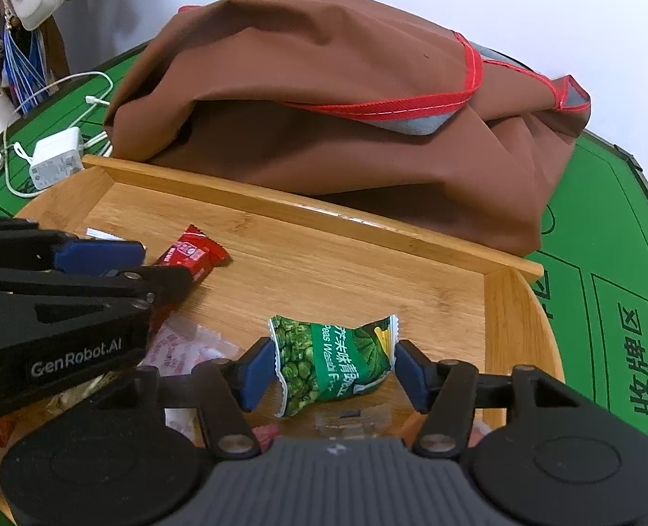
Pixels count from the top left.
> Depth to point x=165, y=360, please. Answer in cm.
14.8 centimeters
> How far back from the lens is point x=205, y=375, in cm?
8.8 centimeters
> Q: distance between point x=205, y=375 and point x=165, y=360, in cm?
7.5 centimeters
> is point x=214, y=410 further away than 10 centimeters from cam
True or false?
false
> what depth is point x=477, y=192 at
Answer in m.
0.192 meters
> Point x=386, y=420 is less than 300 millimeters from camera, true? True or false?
true
